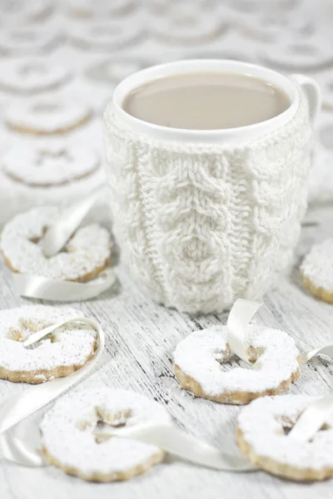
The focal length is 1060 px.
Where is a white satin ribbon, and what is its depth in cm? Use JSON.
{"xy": [181, 446], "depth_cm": 41.4}
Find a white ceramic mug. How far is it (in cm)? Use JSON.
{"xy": [209, 192], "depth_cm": 44.7}
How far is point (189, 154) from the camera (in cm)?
44.1
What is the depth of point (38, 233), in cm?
54.6
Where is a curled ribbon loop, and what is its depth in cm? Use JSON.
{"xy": [52, 249], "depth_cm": 53.5}
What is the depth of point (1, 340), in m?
0.466
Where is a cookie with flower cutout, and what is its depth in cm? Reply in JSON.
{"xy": [90, 441], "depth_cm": 41.3}
